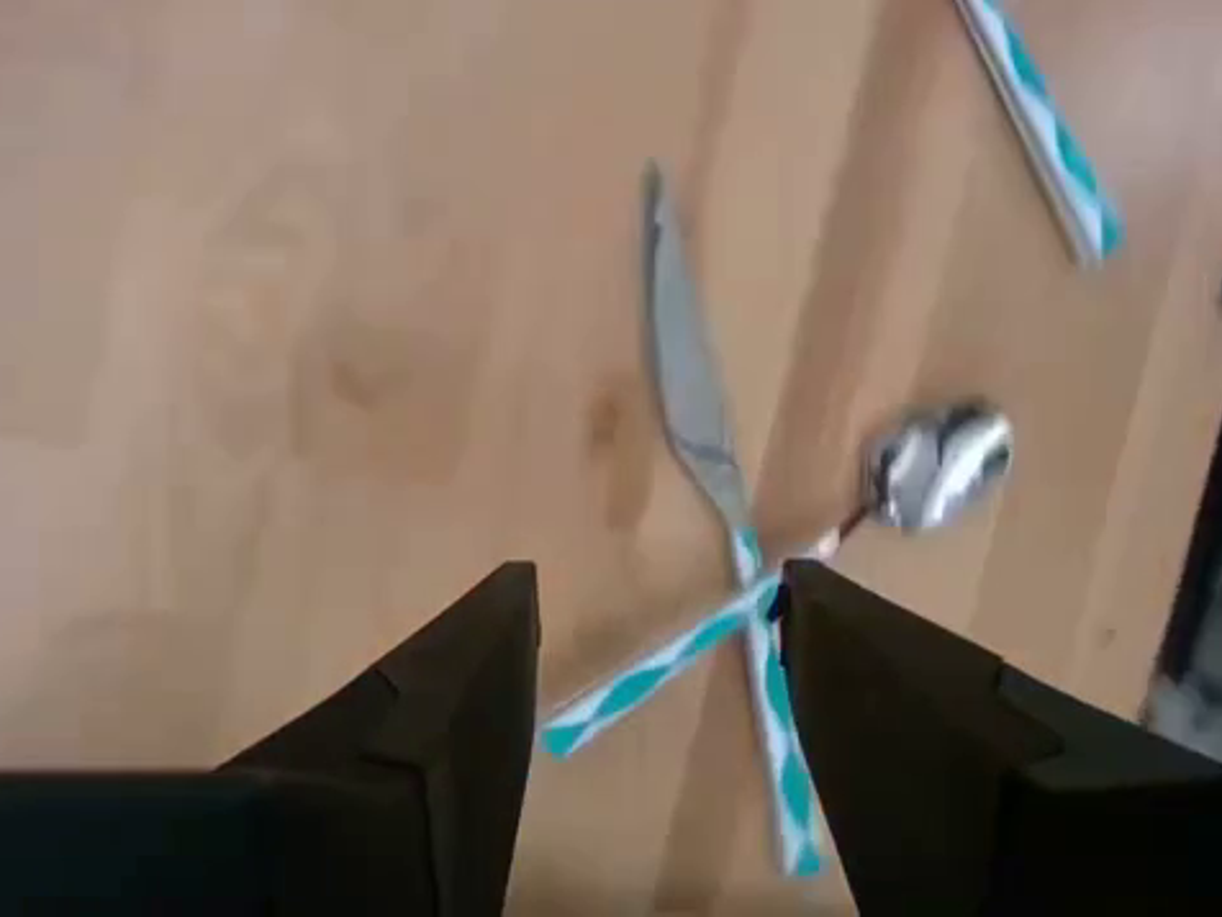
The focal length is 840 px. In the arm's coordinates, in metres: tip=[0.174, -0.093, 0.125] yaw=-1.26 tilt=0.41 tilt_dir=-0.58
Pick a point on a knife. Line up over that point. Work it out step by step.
Knife: at (689, 414)
Going straight down, the gripper lands at: (468, 490)
Gap right in the image ≈ 0.066 m
Gap up in the image ≈ 0.020 m
Image right, in the arm's axes = (cos(yaw), sin(yaw)) = (cos(-1.26), sin(-1.26)) = (0.306, -0.952)
Image up, in the arm's axes = (-sin(yaw), cos(yaw)) = (0.952, 0.306)
Move = gap right · image right + gap up · image up = 0.066 · (0.306, -0.952) + 0.020 · (0.952, 0.306) = (0.039, -0.057) m
New position = tip + move = (0.174, -0.093) + (0.039, -0.057) = (0.213, -0.150) m
Distance to move = √(0.039² + (-0.057)²) = 0.069 m
Lined up already (within 0.02 m)? 0.069 ≥ 0.02, so no
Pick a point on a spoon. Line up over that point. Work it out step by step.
Spoon: at (938, 473)
Going straight down, the gripper lands at: (468, 490)
Gap right in the image ≈ 0.154 m
Gap up in the image ≈ -0.001 m
Image right, in the arm's axes = (cos(yaw), sin(yaw)) = (cos(-1.26), sin(-1.26)) = (0.306, -0.952)
Image up, in the arm's axes = (-sin(yaw), cos(yaw)) = (0.952, 0.306)
Move = gap right · image right + gap up · image up = 0.154 · (0.306, -0.952) + (-0.001) · (0.952, 0.306) = (0.046, -0.147) m
New position = tip + move = (0.174, -0.093) + (0.046, -0.147) = (0.220, -0.240) m
Distance to move = √(0.046² + (-0.147)²) = 0.154 m
Lined up already (within 0.02 m)? 0.154 ≥ 0.02, so no
